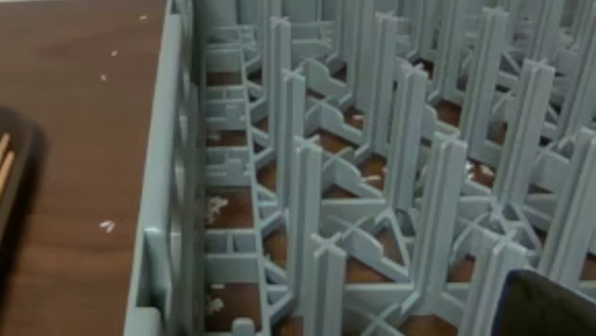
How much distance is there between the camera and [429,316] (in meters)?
0.314

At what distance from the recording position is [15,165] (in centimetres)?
37.3

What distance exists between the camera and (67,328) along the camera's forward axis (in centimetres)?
29.5

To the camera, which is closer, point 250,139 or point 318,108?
point 250,139

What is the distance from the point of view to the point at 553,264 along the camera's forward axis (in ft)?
0.996

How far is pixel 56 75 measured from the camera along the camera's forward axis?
18.62 inches

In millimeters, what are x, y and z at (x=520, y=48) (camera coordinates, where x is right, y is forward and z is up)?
(146, 483, 82)

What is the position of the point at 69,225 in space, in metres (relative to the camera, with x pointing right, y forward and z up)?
(-0.121, 0.346, -0.032)

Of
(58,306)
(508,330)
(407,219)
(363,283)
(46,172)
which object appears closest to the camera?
(508,330)

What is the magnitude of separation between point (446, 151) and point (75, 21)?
386 mm

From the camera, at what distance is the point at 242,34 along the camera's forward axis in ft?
1.616

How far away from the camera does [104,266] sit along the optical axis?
1.067ft

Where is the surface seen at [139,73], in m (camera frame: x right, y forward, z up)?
(-0.116, 0.477, 0.069)

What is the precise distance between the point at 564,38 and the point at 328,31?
156 mm

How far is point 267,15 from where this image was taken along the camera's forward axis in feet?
1.583

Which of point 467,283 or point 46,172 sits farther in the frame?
point 46,172

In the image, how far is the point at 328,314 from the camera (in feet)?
0.798

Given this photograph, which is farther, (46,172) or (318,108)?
(318,108)

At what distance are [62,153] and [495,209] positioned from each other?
241 mm

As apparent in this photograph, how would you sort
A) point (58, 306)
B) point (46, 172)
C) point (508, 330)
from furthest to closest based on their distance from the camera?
point (46, 172) → point (58, 306) → point (508, 330)

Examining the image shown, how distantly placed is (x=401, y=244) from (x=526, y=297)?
0.799 feet

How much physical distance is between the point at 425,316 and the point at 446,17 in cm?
23.0

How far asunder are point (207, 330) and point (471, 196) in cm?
15.8
